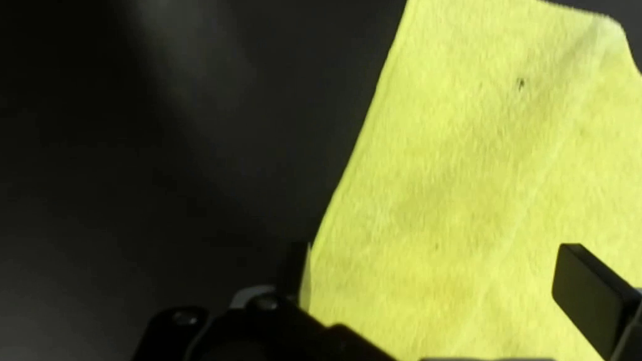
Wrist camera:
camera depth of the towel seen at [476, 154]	25.8 cm
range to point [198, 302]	23.8 cm
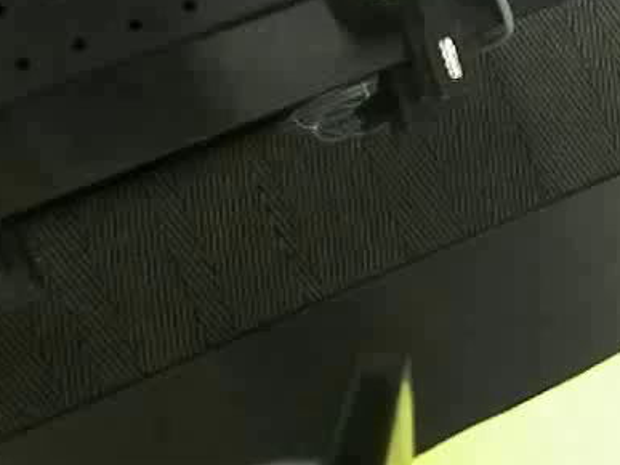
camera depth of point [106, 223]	134.4 cm
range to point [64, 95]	54.8 cm
